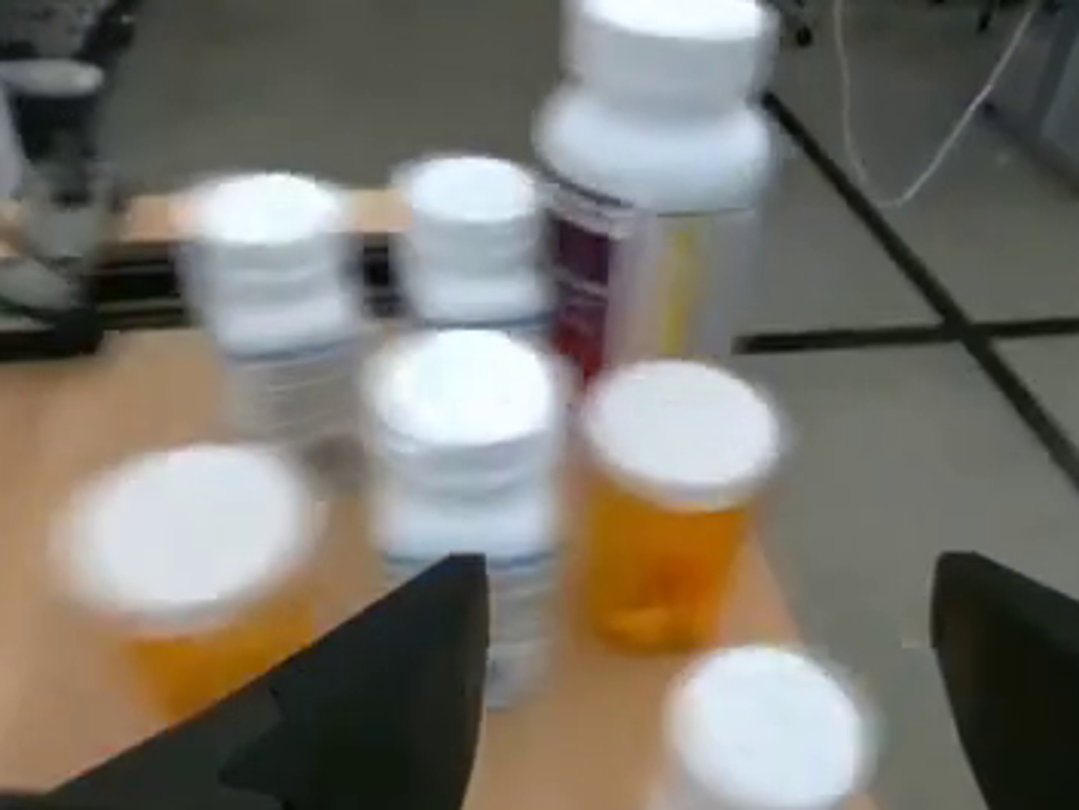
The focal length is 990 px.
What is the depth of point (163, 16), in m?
3.01
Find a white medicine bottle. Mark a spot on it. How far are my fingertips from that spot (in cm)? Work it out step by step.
Where the fingertips would meet: pixel (708, 586), depth ~ 10.9 cm
White medicine bottle: pixel (469, 246), depth ~ 25.5 cm
Ahead = object depth - fingertip depth = 25.5 - 10.9 = 14.6 cm
Right of the fingertips ~ -4.7 cm
Down from the fingertips ~ -6.3 cm
Straight-line distance = sqrt(ahead**2 + right**2 + down**2) = sqrt(14.6**2 + (-4.7)**2 + (-6.3)**2) = 16.6 cm
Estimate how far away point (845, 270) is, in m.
2.30
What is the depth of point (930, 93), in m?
3.16
